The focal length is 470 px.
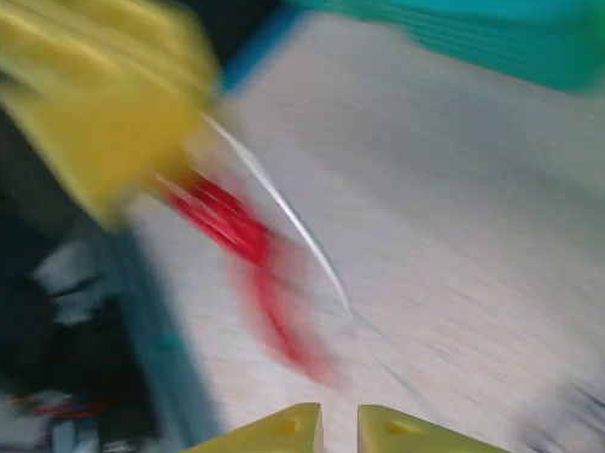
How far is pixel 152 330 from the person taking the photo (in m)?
0.460

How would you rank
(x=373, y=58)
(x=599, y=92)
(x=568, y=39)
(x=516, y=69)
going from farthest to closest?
(x=373, y=58)
(x=516, y=69)
(x=599, y=92)
(x=568, y=39)

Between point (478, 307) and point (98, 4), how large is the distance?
243mm

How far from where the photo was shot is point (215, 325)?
40.8 centimetres

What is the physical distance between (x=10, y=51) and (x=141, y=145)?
33 millimetres

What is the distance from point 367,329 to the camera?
0.314m

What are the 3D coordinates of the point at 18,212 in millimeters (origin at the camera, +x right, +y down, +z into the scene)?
(-71, -3, 124)

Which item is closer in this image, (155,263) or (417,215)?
(417,215)

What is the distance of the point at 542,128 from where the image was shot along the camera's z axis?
31.5cm

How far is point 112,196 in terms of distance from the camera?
0.351 feet

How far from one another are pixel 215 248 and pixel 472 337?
277 mm

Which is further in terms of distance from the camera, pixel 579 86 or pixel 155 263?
pixel 155 263

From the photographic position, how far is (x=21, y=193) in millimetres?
116

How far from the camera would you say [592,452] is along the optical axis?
0.204 m

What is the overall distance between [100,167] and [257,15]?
2.109 ft

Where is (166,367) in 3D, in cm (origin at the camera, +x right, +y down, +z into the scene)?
(-12.0, 12.5, 41.9)

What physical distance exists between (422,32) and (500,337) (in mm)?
267

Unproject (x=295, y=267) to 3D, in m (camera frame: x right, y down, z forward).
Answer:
(-0.005, 0.034, 0.388)

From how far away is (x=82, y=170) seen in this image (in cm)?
10.2

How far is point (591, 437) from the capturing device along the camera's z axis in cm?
20.8

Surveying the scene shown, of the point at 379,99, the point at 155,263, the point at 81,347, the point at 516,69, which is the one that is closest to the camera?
the point at 516,69

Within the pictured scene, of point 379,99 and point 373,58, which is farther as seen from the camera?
point 373,58

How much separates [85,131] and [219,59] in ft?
2.060
